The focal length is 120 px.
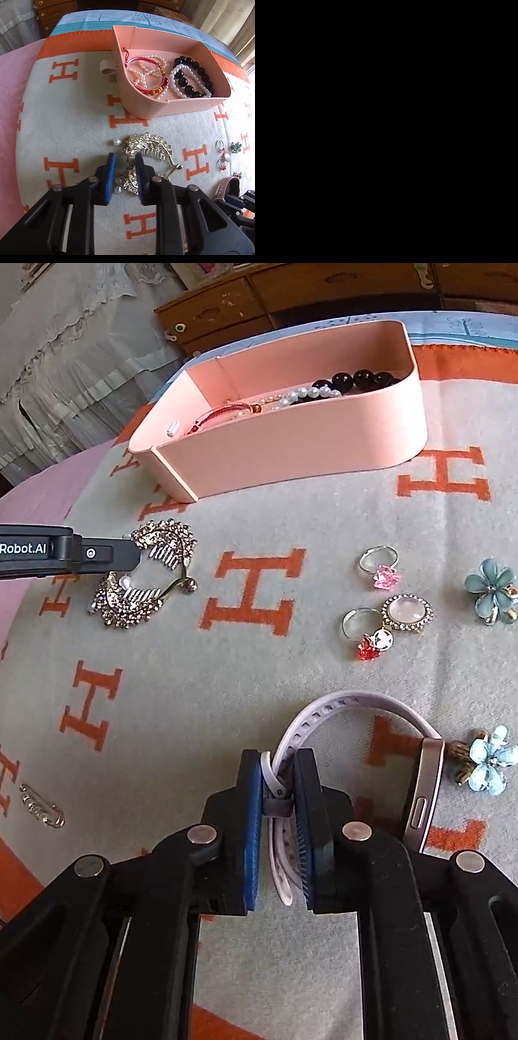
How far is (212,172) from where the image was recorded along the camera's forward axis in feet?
0.475

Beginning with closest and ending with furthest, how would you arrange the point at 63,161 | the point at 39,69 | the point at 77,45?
the point at 63,161 < the point at 39,69 < the point at 77,45

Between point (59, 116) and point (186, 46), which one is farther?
point (186, 46)

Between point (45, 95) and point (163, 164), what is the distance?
183 millimetres

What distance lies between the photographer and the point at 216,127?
165 millimetres

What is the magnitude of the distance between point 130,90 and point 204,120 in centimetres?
13.3

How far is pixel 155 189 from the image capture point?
0.074 meters

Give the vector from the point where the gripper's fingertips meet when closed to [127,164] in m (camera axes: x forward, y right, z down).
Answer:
(0.001, 0.002, 0.012)

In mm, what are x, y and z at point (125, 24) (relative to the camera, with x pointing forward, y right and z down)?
(206, -3, -240)

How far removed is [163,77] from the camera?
0.157 metres

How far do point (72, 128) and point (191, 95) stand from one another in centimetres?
17.5

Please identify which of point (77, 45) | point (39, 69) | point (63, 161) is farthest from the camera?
point (77, 45)

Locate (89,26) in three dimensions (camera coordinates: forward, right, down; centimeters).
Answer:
(19.0, -8.6, -22.8)

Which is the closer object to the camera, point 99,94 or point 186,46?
point 99,94

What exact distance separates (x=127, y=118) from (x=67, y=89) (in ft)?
0.300

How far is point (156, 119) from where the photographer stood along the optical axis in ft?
0.497

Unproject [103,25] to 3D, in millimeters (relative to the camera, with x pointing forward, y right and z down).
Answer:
(196, -55, -231)

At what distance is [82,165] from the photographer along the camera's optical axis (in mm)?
125

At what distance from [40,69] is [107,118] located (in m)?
0.150

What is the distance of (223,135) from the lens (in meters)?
0.165

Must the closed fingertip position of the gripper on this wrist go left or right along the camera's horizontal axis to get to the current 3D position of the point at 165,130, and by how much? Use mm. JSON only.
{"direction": "right", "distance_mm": 51}

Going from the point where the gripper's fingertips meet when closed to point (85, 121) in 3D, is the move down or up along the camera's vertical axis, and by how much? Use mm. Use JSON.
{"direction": "up", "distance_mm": 38}

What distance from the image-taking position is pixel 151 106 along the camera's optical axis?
11.3cm

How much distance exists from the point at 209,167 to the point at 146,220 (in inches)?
4.67

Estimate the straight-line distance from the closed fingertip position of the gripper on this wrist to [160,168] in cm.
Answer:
4.7

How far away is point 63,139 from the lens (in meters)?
0.128

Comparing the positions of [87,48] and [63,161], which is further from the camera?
[87,48]
